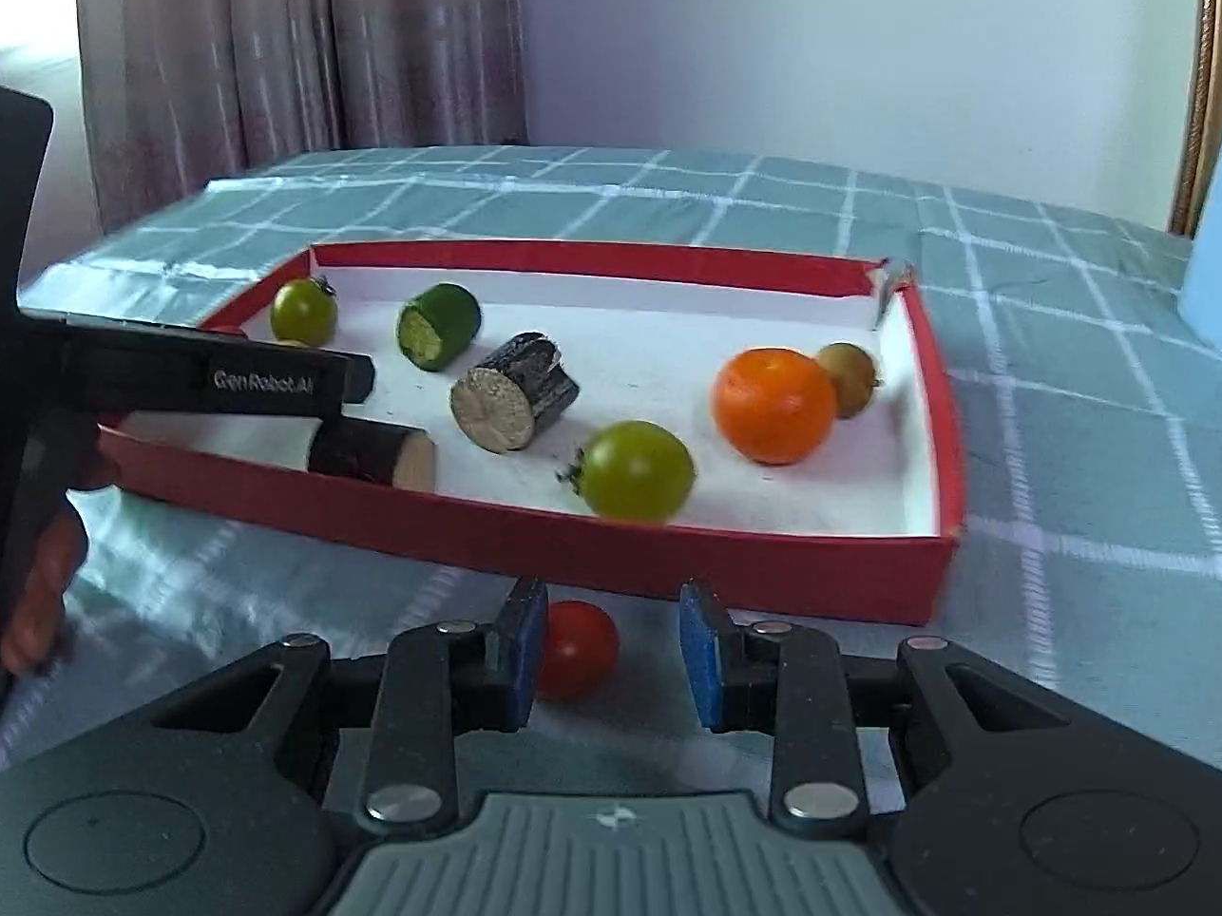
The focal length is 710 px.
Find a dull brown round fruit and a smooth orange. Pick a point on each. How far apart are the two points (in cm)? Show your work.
Dull brown round fruit: at (850, 368), depth ≈ 25.9 cm
Smooth orange: at (772, 397), depth ≈ 23.8 cm
Offset across the image ≈ 3.8 cm
Depth offset = 25.9 − 23.8 = 2.1 cm
Distance = √(offset across the image² + depth offset²) = √(3.8² + 2.1²) = 4.3 cm
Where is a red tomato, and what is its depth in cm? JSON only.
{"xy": [582, 646], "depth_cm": 15.2}
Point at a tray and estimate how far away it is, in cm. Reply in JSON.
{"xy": [656, 363], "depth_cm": 31.1}
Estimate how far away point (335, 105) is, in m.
1.041
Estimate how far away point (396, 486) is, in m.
0.194
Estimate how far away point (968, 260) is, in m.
0.420
